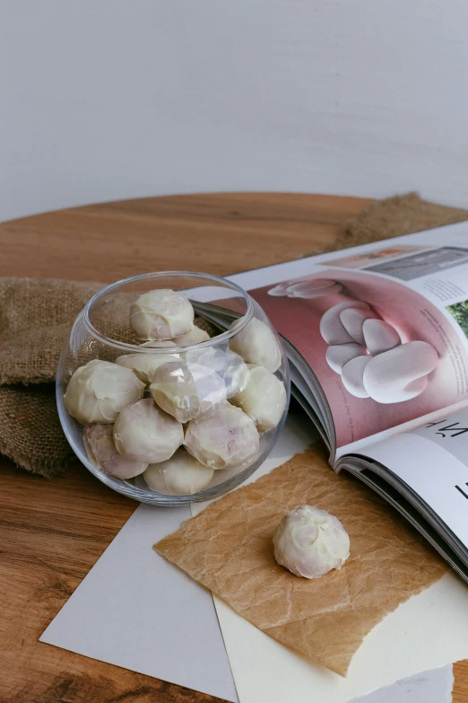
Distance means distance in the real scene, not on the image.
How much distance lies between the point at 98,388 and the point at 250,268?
0.48 meters

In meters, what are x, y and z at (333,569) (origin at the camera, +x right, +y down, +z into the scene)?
(0.07, 0.16, 0.51)

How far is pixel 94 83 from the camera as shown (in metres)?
1.90

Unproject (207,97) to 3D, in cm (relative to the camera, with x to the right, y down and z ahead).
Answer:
(-7, -69, 192)

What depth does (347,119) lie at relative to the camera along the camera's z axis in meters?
1.93

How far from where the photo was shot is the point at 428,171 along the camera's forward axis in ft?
6.46

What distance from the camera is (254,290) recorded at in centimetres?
75

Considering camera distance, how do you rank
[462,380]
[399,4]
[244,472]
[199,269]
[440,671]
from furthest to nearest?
[399,4] > [199,269] > [462,380] > [244,472] > [440,671]

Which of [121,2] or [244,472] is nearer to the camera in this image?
[244,472]

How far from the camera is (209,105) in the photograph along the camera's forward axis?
1938mm

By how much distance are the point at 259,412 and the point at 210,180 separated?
1.62 meters

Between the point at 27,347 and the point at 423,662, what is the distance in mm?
438

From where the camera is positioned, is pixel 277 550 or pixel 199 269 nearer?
pixel 277 550

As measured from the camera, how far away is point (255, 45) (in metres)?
1.85

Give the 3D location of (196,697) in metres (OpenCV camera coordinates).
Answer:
(-0.02, 0.21, 0.42)

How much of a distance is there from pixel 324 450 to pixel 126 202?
679mm

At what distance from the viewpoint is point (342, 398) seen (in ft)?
2.04

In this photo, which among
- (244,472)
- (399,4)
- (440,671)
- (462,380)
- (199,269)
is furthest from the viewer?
(399,4)

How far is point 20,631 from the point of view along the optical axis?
0.47m

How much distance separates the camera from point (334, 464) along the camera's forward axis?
0.61 metres

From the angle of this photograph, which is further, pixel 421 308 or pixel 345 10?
pixel 345 10

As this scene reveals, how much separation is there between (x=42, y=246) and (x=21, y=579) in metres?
0.61

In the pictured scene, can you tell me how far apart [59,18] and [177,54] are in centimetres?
31
